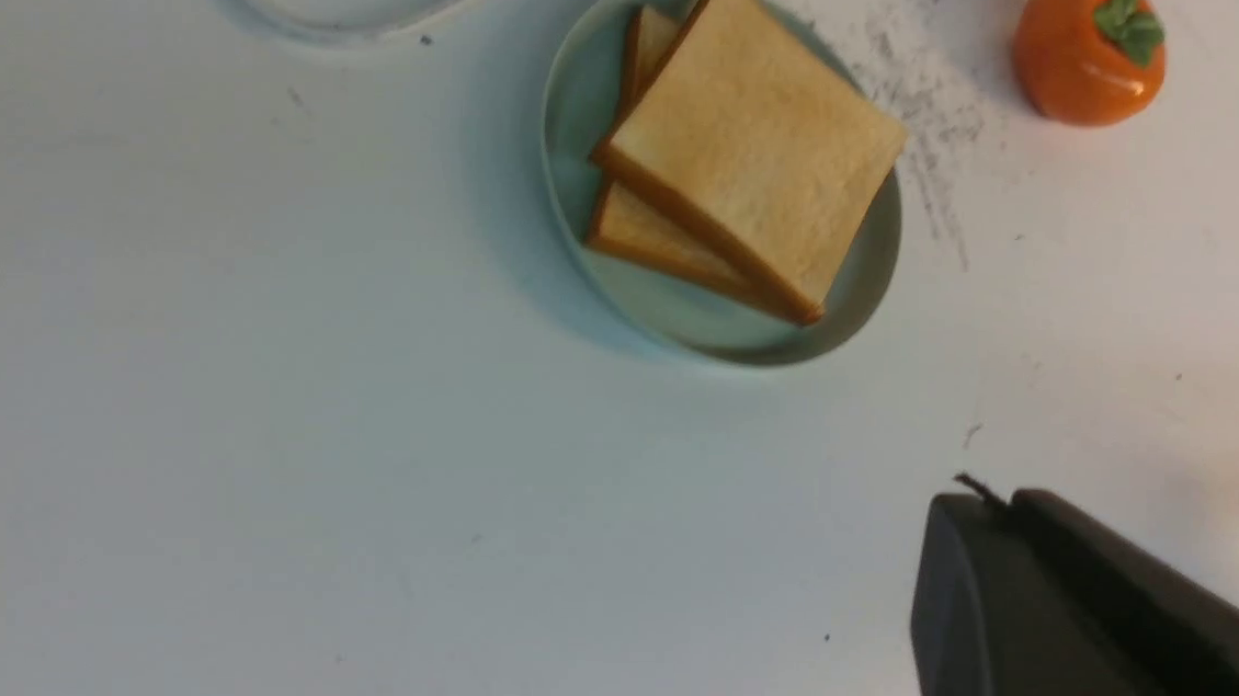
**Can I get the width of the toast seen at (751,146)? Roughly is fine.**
About 112 mm.

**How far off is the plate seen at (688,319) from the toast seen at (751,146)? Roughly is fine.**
Looks like 79 mm.

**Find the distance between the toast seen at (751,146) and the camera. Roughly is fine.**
The depth is 423 mm.

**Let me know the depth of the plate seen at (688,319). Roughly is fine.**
423 mm.

